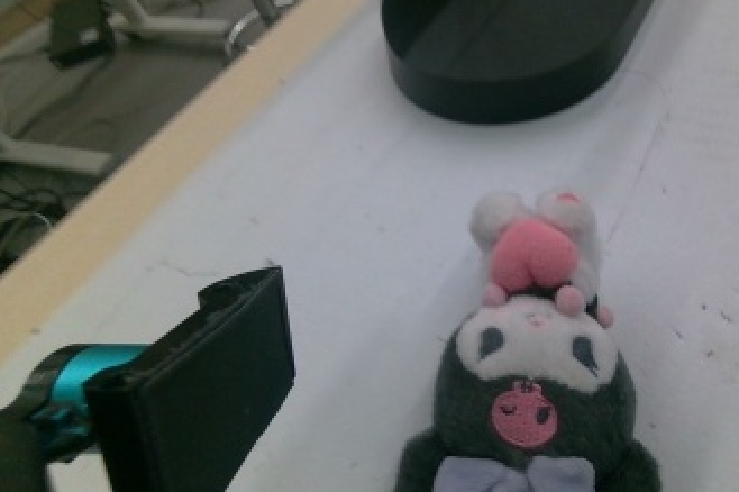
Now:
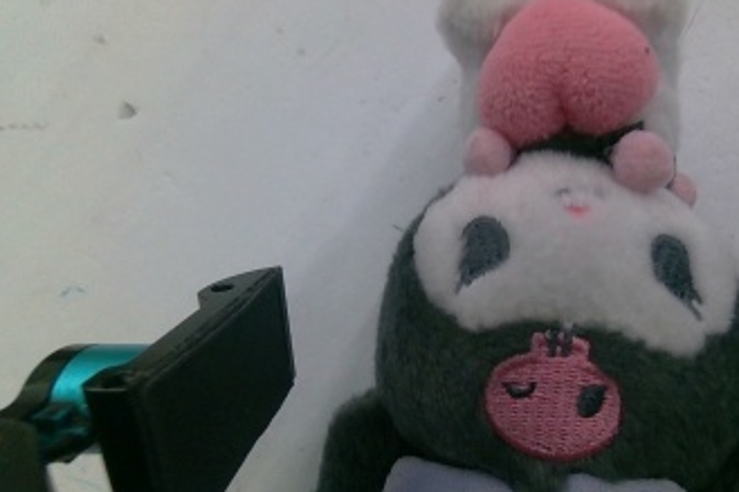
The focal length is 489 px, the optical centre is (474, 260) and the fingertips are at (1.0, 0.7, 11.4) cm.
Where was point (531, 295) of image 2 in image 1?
[513, 363]
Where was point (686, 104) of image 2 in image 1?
[618, 264]
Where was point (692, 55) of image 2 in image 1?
[621, 235]
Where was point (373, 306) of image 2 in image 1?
[427, 383]
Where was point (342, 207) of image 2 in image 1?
[404, 325]
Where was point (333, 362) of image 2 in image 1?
[400, 421]
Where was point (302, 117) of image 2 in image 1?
[380, 269]
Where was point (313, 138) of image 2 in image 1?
[386, 282]
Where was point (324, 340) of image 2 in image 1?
[393, 407]
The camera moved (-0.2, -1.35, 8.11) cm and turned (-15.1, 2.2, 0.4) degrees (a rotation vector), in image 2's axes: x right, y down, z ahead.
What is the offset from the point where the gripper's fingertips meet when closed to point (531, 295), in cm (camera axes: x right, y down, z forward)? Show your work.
In image 1: (513, 363)
Lens distortion: small
Without the rotation = (513, 363) rotated by (15.1, -2.2, -0.4) degrees = (494, 232)
Parallax in y = 232 − 295 = -63 px
Pixels from centre = 232 − 260 = -28 px
Depth = (focal length × move down − pixels from centre × move ahead) ÷ parallax = (489 × (-1.35) − (-28) × 8.11) ÷ (-63) = (-660.15 − (-227.08)) ÷ (-63) = -433.07 ÷ (-63) = 6.9 cm
Right of the camera = (x − centre x) × depth ÷ focal length = (531 − 474) × 6.9 ÷ 489 = 0.8 cm
Down from the camera = (y − centre y) × depth ÷ focal length = (295 − 260) × 6.9 ÷ 489 = 0.5 cm
From the fingertips = (right, down, depth) − fingertips = (0.8, 0.5, 6.9) − (1.0, 0.7, 11.4) = (-0.2, -0.2, -4.5) cm
If I closed now, would that point be between the fingertips? maybe
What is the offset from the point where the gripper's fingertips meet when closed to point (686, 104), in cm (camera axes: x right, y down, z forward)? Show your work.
In image 1: (618, 264)
Lens distortion: small
Without the rotation = (618, 264) rotated by (15.1, -2.2, -0.4) degrees = (602, 132)
Parallax in x = 602 − 686 = -84 px
Pixels from centre = 602 − 474 = 128 px
Depth = (focal length × move right − pixels from centre × move ahead) ÷ parallax = (489 × (-0.2) − 128 × 8.11) ÷ (-84) = (-97.8 − 1038.08) ÷ (-84) = -1135.88 ÷ (-84) = 13.5 cm
Right of the camera = (x − centre x) × depth ÷ focal length = (686 − 474) × 13.5 ÷ 489 = 5.9 cm
Down from the camera = (y − centre y) × depth ÷ focal length = (104 − 260) × 13.5 ÷ 489 = -4.3 cm
From the fingertips = (right, down, depth) − fingertips = (5.9, -4.3, 13.5) − (1.0, 0.7, 11.4) = (4.9, -5.0, 2.1) cm
If I closed now, would that point be between the fingertips? no
